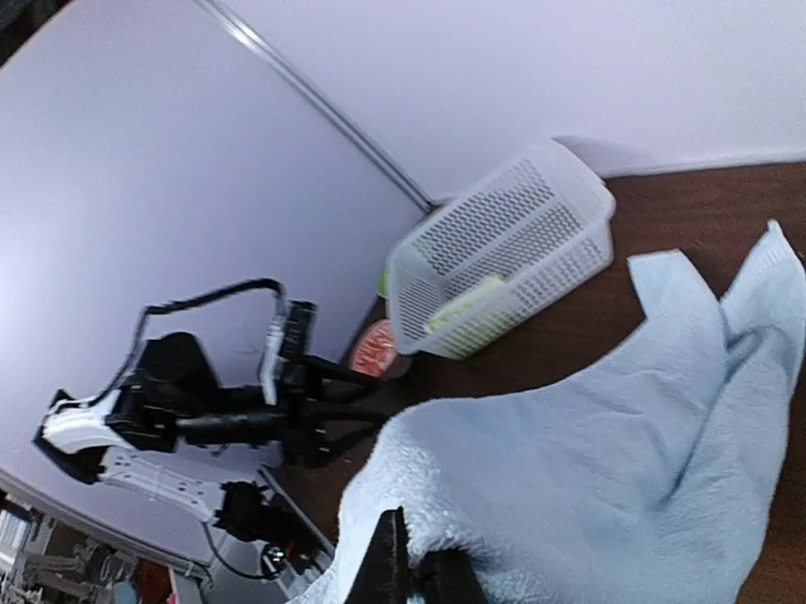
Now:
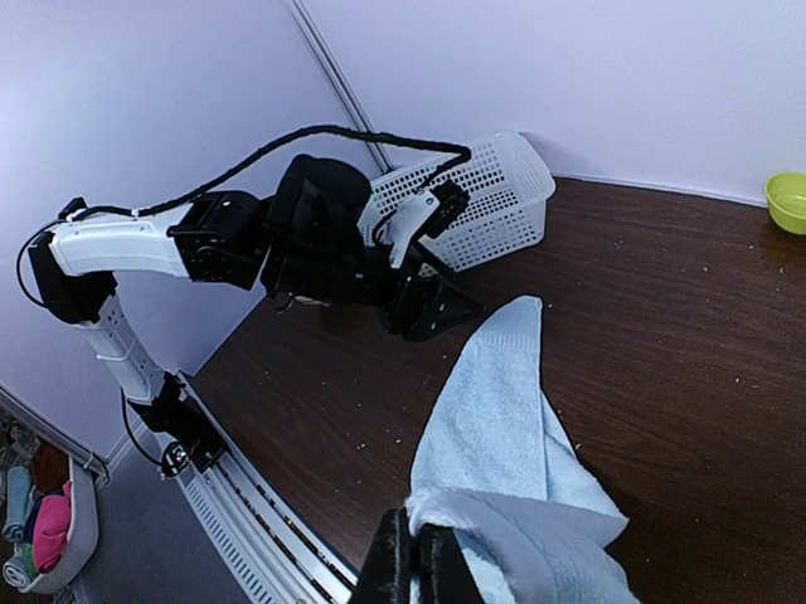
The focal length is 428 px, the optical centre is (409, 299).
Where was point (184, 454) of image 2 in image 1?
[281, 555]
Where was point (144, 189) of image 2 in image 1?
[178, 297]
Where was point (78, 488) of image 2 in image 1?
[183, 597]
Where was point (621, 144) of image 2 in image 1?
[671, 124]
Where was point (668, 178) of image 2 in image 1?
[731, 149]
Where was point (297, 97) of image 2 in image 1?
[313, 158]
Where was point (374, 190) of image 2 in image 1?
[415, 241]
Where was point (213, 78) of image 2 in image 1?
[218, 164]
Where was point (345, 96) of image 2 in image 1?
[363, 142]
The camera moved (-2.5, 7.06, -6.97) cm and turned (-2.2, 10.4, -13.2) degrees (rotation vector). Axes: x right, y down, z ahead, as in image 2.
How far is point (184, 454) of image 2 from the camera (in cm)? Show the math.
In image 1: (281, 555)
Lens distortion: too large to triangulate
Depth ≈ 64.5 cm
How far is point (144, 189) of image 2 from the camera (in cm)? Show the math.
In image 1: (178, 297)
Lens distortion: too large to triangulate
Depth ≈ 70.1 cm
